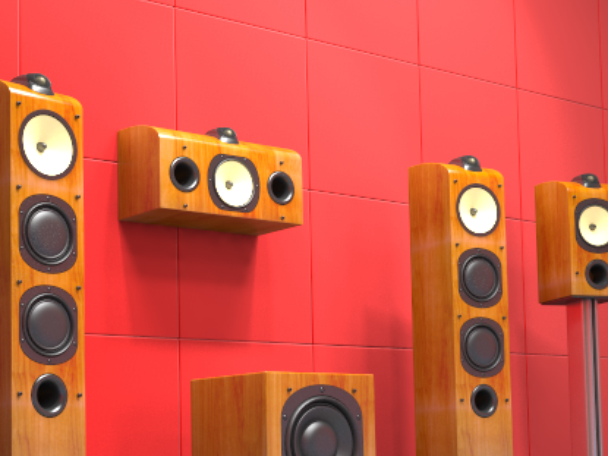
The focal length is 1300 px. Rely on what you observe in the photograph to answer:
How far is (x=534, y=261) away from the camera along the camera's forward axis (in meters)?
4.84

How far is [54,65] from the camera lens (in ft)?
12.2

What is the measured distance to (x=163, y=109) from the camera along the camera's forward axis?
12.9 feet

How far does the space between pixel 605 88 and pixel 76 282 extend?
9.46 ft

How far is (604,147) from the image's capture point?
519cm

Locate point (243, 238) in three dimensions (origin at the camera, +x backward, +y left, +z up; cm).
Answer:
(-403, 18, -3)

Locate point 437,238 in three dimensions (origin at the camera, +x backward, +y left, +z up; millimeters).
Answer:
(-3938, -404, -32)

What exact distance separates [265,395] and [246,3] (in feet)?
4.80

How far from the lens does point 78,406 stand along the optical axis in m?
3.01

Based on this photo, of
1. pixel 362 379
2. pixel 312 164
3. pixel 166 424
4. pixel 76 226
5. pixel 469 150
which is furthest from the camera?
pixel 469 150

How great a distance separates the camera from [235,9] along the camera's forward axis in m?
4.15

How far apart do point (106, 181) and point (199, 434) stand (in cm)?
80

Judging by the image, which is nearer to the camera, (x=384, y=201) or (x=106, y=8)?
(x=106, y=8)

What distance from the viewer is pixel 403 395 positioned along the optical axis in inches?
171

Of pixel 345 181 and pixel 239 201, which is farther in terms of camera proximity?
pixel 345 181

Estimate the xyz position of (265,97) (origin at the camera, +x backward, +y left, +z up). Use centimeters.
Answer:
(-417, 12, 41)

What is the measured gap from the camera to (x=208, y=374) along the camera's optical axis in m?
3.88

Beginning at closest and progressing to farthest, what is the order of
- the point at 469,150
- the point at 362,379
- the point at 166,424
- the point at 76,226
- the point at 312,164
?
the point at 76,226 < the point at 362,379 < the point at 166,424 < the point at 312,164 < the point at 469,150

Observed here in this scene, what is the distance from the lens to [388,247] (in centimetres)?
440

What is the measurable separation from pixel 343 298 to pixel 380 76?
31.2 inches

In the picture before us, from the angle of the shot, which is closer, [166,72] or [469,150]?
[166,72]

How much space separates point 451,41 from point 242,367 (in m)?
1.52

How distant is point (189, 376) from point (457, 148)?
1417 mm
